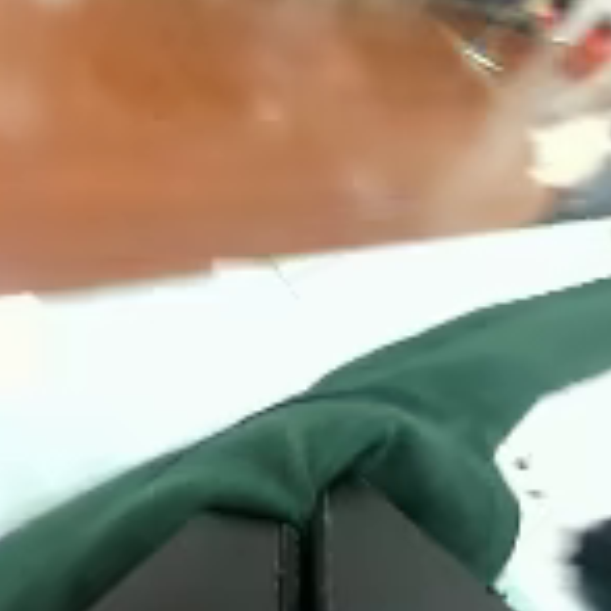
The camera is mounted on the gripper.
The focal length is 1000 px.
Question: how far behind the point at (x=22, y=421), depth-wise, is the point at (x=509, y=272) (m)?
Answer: 0.694

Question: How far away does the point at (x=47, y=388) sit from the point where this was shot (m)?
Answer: 0.857

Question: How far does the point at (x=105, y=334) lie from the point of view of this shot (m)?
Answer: 0.943

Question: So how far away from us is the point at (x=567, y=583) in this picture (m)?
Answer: 1.120

